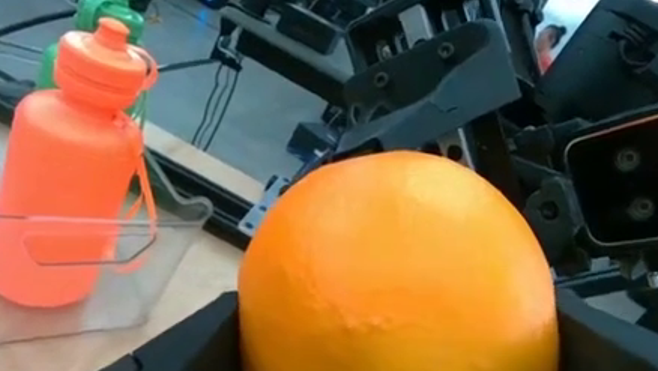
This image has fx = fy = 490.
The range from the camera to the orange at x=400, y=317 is 8 centimetres.
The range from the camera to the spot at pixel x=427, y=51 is 17 centimetres.
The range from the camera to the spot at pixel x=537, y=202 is 18 centimetres.
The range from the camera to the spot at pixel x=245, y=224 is 52 centimetres.
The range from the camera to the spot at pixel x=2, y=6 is 309 centimetres.
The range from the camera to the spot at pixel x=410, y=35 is 18 centimetres.
